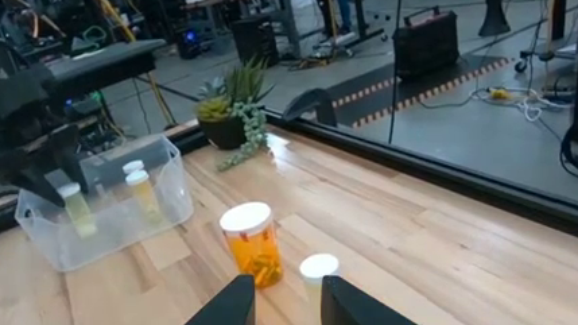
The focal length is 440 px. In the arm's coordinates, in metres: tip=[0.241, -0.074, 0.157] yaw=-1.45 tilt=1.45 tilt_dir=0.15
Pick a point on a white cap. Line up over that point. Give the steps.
White cap: pixel (247, 219)
Spot straight below the gripper: below the image
Error right in the image ≈ -0.043 m
Error up in the image ≈ 0.245 m
Image right, in the arm's axes = (cos(yaw), sin(yaw)) = (cos(-1.45), sin(-1.45)) = (0.121, -0.993)
Image up, in the arm's axes = (-sin(yaw), cos(yaw)) = (0.993, 0.121)
Move = error right × image right + error up × image up = -0.043 × (0.121, -0.993) + 0.245 × (0.993, 0.121) = (0.238, 0.072) m
Goal = tip + move = (0.241, -0.074) + (0.238, 0.072) = (0.479, -0.002) m
Length of the move = √(0.238² + 0.072²) = 0.249 m
Lined up before moving (within 0.02 m)? 0.249 ≥ 0.02, so no
